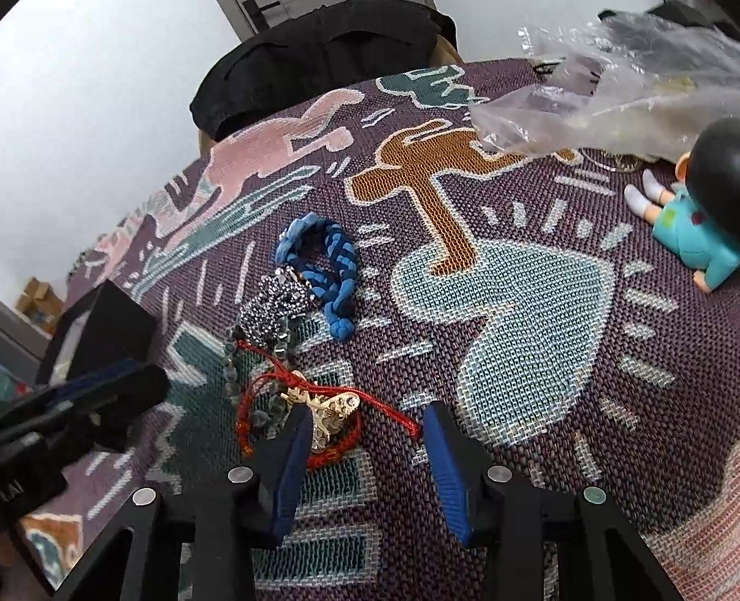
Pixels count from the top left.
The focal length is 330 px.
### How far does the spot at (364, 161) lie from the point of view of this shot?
10.5 inches or so.

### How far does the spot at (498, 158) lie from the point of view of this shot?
8.4 inches or so.

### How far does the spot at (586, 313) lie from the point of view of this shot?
4.9 inches or so.

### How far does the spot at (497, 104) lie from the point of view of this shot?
8.2 inches or so.

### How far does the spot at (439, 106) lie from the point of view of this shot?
11.8 inches or so.

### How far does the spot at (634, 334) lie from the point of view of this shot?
4.3 inches or so.

